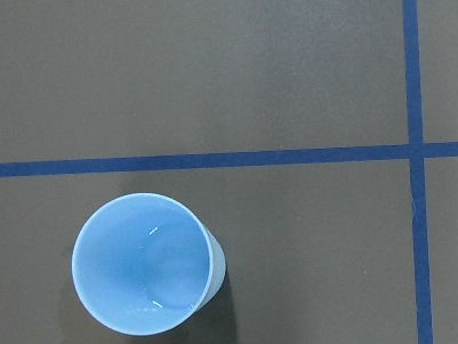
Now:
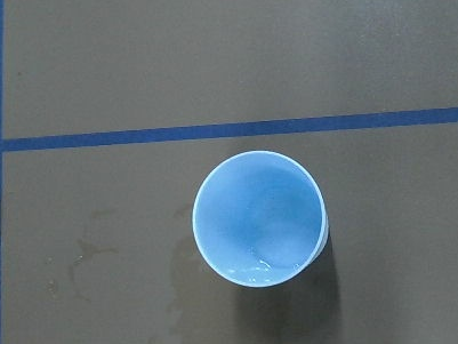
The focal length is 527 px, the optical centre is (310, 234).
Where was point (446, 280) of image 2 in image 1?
[343, 317]
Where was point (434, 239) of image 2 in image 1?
[331, 276]
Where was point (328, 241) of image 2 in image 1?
[225, 280]
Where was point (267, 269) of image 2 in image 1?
[160, 310]
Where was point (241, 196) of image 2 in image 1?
[132, 235]
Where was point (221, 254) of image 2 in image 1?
[107, 299]
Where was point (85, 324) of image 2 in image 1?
out of view
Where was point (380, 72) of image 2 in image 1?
[278, 109]
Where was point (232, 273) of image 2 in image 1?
[117, 319]
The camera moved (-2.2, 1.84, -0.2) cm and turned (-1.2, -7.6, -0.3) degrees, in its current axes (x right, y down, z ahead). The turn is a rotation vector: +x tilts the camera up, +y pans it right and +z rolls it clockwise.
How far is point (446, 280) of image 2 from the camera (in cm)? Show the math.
Same point in image 1: (343, 317)
Lens distortion: small
With the camera's turn undone = (343, 317) rotated by (1.2, 7.6, 0.3) degrees = (414, 307)
Shift in x = 414 - 446 = -32 px
Pixels from centre = 414 - 310 = 104 px
Depth = (focal length * move right - pixels from centre * move ahead) / shift = (527 * (-2.2) - 104 * (-0.2)) / (-32) = (-1159.4 - (-20.8)) / (-32) = -1138.6 / (-32) = 35.6 cm
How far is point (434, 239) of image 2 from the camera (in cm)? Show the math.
Same point in image 1: (331, 276)
Lens distortion: small
With the camera's turn undone = (331, 276) rotated by (1.2, 7.6, 0.3) degrees = (402, 266)
Shift in x = 402 - 434 = -32 px
Pixels from centre = 402 - 310 = 92 px
Depth = (focal length * move right - pixels from centre * move ahead) / shift = (527 * (-2.2) - 92 * (-0.2)) / (-32) = (-1159.4 - (-18.4)) / (-32) = -1141 / (-32) = 35.7 cm
